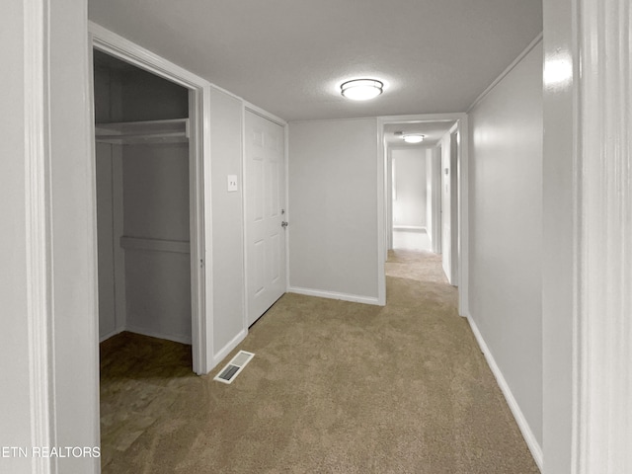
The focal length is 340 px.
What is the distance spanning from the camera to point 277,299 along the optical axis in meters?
4.11

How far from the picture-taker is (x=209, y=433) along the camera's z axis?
194cm

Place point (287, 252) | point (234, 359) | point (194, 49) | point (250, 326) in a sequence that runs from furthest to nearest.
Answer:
point (287, 252), point (250, 326), point (234, 359), point (194, 49)

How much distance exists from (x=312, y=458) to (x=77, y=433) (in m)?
1.29

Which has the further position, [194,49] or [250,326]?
[250,326]

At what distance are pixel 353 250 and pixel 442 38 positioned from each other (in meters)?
2.61

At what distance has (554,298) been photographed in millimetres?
602

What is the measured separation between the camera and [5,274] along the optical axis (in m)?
0.76

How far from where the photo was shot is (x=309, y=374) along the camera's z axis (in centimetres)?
255

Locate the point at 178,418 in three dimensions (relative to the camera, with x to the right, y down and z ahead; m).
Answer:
(-0.84, 1.11, 2.06)

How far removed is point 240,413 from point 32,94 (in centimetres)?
198

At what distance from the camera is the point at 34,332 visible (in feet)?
2.41

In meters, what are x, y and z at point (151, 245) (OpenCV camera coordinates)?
(-1.51, 0.08, 3.10)

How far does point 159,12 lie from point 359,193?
2.82 metres

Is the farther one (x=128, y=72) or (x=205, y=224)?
(x=128, y=72)

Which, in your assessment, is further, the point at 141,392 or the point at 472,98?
the point at 472,98

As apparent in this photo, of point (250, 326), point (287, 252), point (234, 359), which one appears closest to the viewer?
point (234, 359)

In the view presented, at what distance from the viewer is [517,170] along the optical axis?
203cm

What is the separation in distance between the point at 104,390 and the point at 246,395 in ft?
3.21

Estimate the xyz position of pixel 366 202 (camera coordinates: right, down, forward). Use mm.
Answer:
(601, -402, 3980)

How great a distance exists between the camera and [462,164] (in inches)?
138

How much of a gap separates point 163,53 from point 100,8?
504 millimetres

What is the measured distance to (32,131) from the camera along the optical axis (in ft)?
2.37
